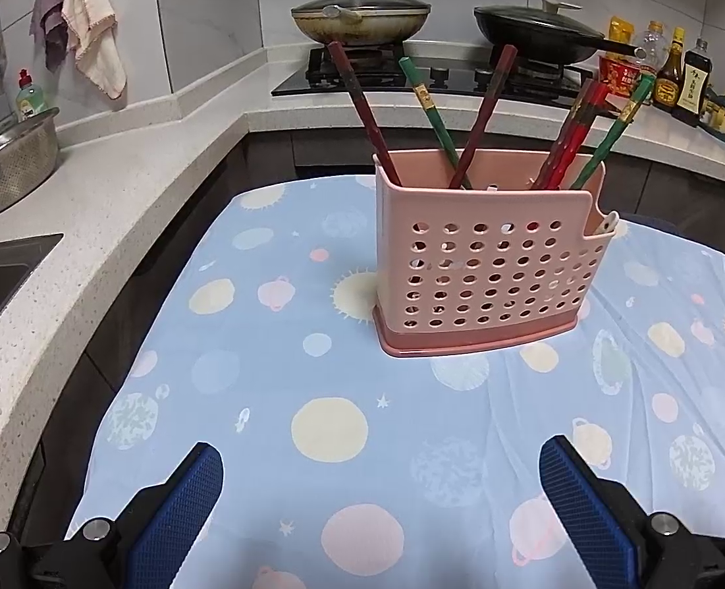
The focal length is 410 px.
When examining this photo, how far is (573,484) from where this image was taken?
8.1 centimetres

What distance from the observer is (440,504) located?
226 millimetres

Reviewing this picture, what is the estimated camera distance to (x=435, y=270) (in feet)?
0.869

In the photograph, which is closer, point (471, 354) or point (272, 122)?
point (471, 354)

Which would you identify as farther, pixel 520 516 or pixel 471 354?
pixel 471 354

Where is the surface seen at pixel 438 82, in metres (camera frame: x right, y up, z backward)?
(0.152, 0.439, -0.744)

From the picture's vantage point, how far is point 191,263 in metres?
0.420

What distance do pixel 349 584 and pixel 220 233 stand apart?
1.284ft

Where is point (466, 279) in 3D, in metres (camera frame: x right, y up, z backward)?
(0.072, 0.011, -0.275)

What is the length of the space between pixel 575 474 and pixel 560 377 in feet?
0.792

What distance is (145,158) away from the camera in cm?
53.2

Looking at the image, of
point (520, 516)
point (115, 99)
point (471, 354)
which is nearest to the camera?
point (520, 516)

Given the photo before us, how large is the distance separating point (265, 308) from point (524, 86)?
2.528 ft

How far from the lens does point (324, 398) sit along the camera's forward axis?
289mm

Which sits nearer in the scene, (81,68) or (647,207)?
(81,68)

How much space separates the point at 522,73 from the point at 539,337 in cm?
78.7

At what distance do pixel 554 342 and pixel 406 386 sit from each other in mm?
139

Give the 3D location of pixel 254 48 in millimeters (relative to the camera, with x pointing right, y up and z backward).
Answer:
(-321, 728, -1006)

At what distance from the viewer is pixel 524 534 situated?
0.206m

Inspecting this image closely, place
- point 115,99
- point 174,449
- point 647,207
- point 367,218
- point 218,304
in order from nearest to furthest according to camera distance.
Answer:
point 174,449
point 218,304
point 367,218
point 115,99
point 647,207

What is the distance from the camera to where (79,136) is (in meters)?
0.672

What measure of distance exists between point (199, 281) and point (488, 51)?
1.091 metres

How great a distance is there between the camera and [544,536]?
0.666ft
